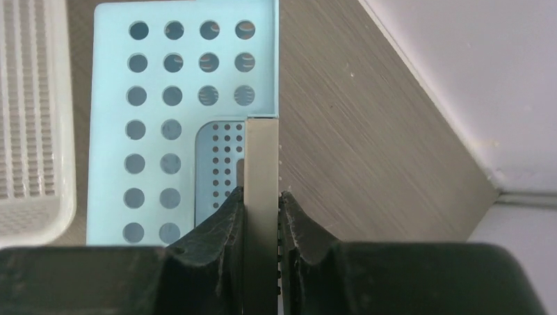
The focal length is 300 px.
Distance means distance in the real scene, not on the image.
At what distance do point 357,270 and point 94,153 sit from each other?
144 millimetres

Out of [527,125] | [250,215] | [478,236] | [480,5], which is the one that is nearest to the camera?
[250,215]

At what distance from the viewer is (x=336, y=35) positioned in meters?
0.520

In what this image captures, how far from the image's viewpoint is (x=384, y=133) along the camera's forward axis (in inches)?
21.35

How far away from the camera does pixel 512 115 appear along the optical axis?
52.2cm

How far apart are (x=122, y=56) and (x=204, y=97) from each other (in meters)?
0.044

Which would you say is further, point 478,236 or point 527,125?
point 478,236

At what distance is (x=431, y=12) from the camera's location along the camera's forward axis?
1.631ft

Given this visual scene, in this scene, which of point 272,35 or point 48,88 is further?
point 48,88

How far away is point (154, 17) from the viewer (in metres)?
0.141

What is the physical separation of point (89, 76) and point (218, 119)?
344 mm

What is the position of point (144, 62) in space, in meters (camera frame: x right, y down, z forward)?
(-0.064, -0.045, 0.142)

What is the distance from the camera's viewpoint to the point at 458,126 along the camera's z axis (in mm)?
605

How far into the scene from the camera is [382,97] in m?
0.546

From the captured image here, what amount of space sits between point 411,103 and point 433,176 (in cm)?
14.4

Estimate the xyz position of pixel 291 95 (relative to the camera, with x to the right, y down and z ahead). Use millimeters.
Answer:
(20, -99, 484)

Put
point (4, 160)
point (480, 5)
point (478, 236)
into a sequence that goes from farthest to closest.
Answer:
point (478, 236)
point (480, 5)
point (4, 160)

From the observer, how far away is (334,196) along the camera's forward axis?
501 millimetres

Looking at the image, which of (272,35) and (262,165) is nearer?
(262,165)

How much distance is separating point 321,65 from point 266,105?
1.309ft

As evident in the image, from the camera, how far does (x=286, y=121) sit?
1.570ft

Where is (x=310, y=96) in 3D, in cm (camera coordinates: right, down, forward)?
(5.2, -10.0, 49.6)

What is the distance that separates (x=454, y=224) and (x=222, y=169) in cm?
58.9
